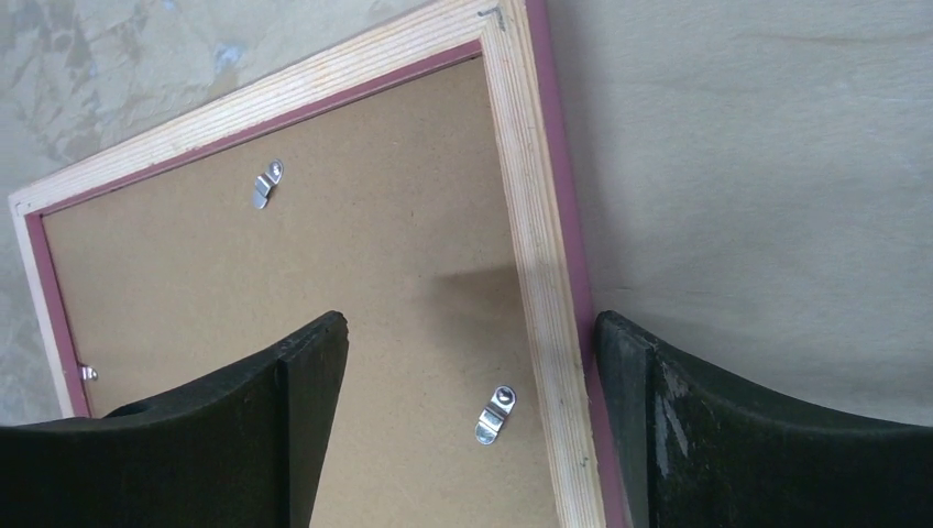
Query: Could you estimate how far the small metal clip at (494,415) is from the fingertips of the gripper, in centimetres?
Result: Roughly 4.2 cm.
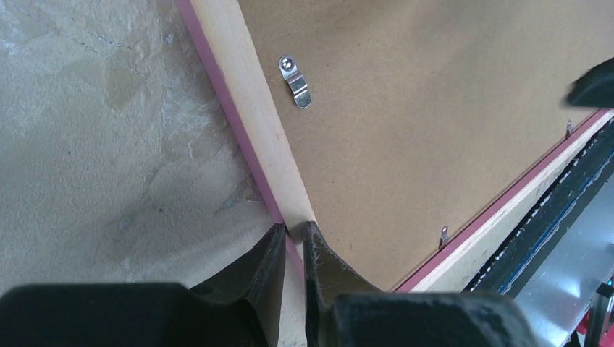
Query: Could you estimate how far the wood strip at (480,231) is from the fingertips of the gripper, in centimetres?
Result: Roughly 20.0 cm.
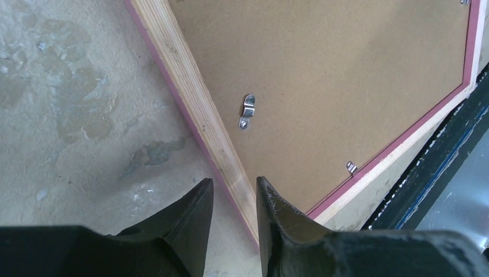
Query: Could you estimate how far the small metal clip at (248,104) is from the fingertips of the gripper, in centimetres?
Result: Roughly 5.2 cm.
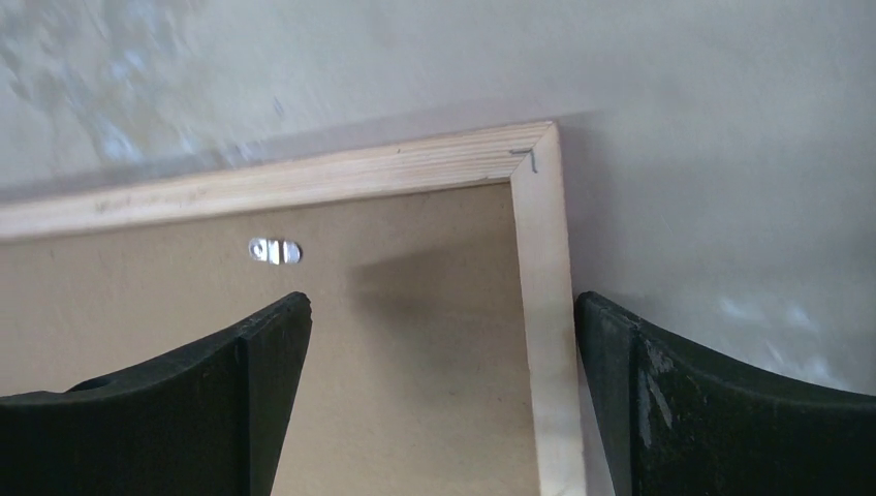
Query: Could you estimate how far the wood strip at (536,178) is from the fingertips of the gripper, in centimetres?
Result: Roughly 5.0 cm.
